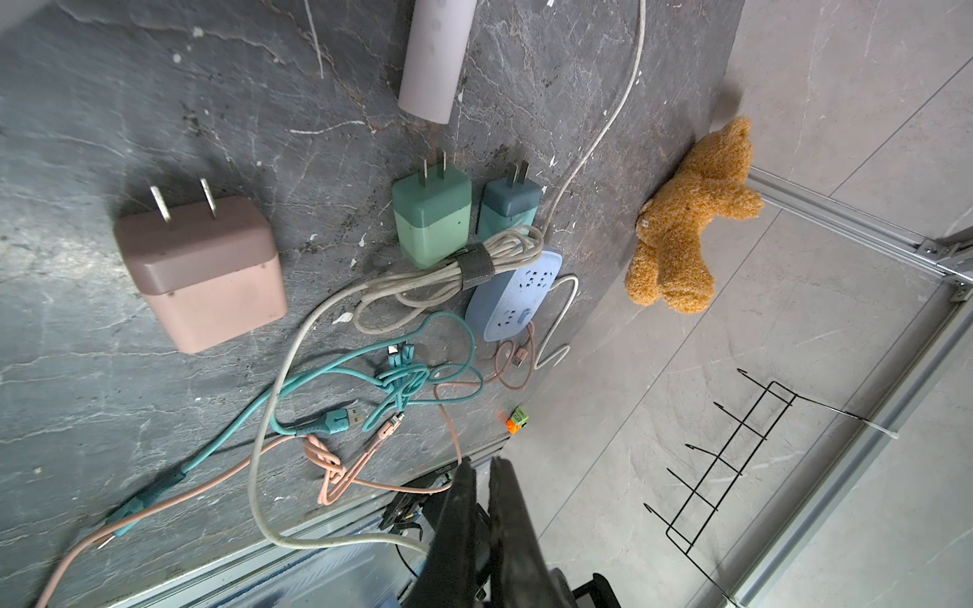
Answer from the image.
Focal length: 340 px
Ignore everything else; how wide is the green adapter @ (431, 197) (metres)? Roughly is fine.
around 0.04 m
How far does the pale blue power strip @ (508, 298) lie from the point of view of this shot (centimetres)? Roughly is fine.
around 30 cm
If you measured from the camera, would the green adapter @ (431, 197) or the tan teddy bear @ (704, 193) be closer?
the green adapter
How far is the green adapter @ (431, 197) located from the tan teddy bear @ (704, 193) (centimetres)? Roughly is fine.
around 52 cm
